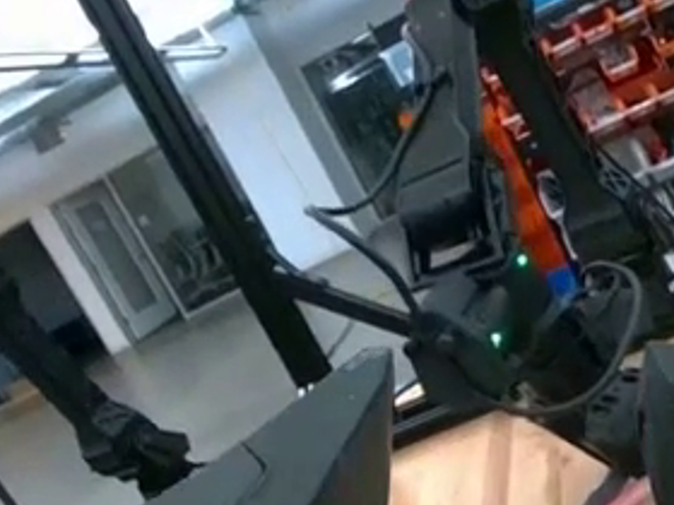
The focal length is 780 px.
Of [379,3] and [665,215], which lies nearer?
[665,215]

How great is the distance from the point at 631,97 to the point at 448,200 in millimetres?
2011

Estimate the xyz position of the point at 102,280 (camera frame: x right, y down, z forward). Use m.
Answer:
(-1.485, 0.178, 5.226)

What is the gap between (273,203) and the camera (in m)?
5.310

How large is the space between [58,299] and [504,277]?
5.124 m

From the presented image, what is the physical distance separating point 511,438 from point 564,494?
0.445 feet

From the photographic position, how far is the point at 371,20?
16.865 feet

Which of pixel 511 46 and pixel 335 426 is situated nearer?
pixel 335 426

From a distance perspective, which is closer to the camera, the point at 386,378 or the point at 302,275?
the point at 386,378

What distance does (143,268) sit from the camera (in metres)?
5.194

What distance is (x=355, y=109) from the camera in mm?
5249

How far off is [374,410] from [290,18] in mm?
5358

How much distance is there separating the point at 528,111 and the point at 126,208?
4701 mm

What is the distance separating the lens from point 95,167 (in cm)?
511.9

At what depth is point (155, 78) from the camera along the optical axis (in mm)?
801

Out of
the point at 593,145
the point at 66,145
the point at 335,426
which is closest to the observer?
the point at 335,426

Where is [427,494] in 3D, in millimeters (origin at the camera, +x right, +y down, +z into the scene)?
(86, 225, 718)

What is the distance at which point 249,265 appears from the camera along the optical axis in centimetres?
83.0

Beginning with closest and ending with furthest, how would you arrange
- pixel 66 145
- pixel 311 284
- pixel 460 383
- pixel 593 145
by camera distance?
1. pixel 460 383
2. pixel 593 145
3. pixel 311 284
4. pixel 66 145

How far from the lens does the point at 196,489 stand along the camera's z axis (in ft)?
0.220

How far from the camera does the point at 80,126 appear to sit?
5.083 m

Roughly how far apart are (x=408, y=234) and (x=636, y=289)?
0.591 ft

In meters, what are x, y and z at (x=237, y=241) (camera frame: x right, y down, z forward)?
(-0.100, -0.011, 0.826)
